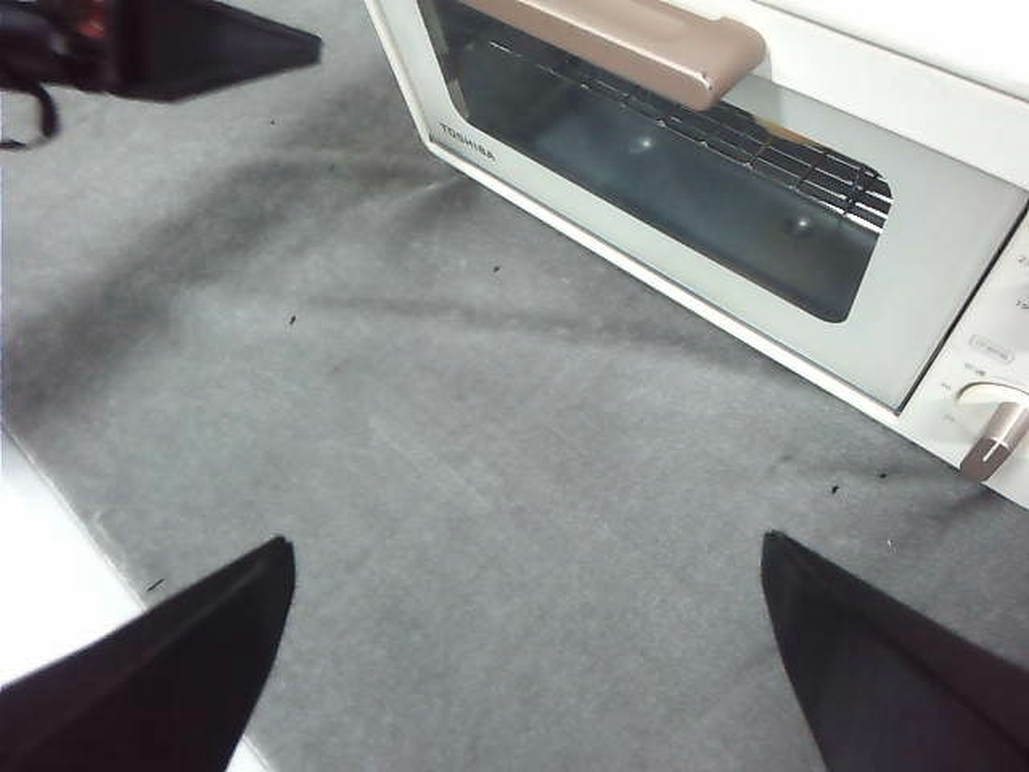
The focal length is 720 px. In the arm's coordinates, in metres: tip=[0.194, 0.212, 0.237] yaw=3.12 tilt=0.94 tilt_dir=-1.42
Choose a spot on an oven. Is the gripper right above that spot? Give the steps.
Oven: at (949, 242)
Where the gripper would land: (640, 721)
Gap right in the image ≈ 0.114 m
Gap up in the image ≈ 0.112 m
Image right, in the arm's axes = (cos(yaw), sin(yaw)) = (cos(3.12), sin(3.12)) = (-1.000, 0.022)
Image up, in the arm's axes = (-sin(yaw), cos(yaw)) = (-0.022, -1.000)
Move = gap right * image right + gap up * image up = 0.114 * (-1.000, 0.022) + 0.112 * (-0.022, -1.000) = (-0.116, -0.109) m
Goal = tip + move = (0.194, 0.212) + (-0.116, -0.109) = (0.078, 0.103) m
Distance to move = sqrt((-0.116)^2 + (-0.109)^2) = 0.159 m
Lined up (within 0.02 m)? 0.159 >= 0.02, so no
